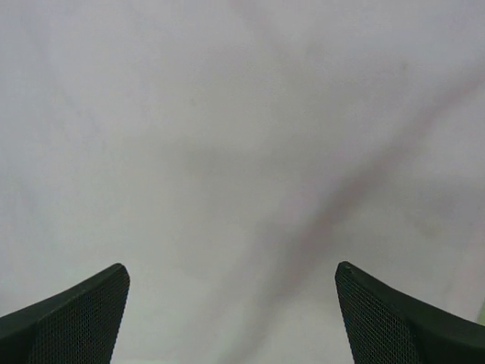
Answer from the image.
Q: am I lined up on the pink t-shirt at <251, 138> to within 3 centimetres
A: yes
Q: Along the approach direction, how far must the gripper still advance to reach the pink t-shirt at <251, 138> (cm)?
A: 10
